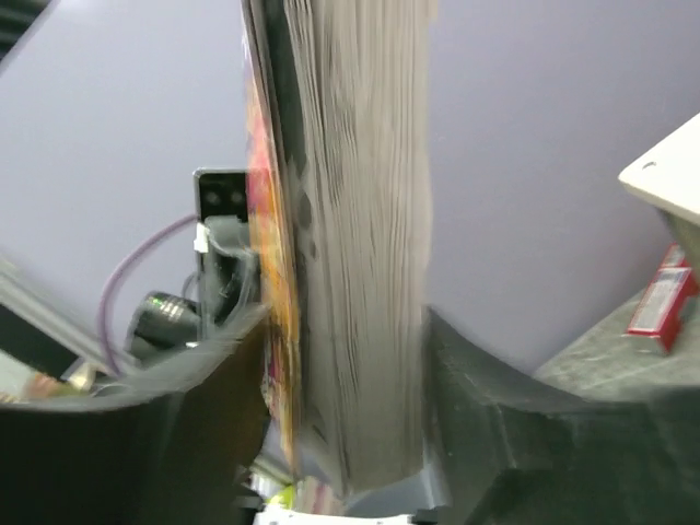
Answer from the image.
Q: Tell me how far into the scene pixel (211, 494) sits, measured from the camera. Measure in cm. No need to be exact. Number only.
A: 9
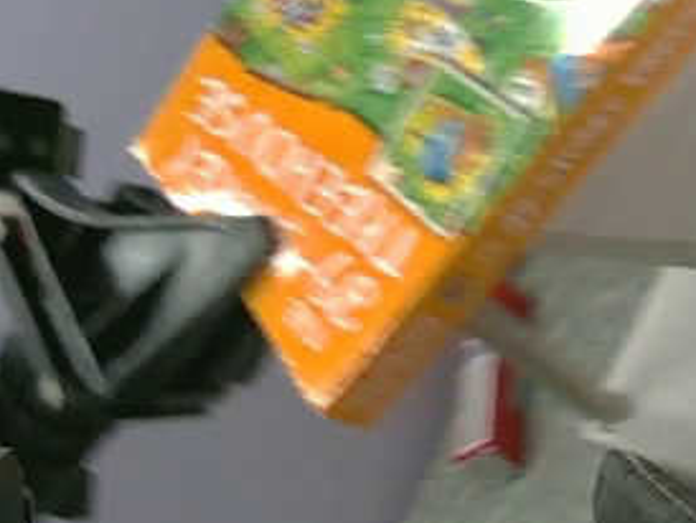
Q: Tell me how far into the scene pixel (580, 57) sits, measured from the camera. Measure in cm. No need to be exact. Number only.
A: 25
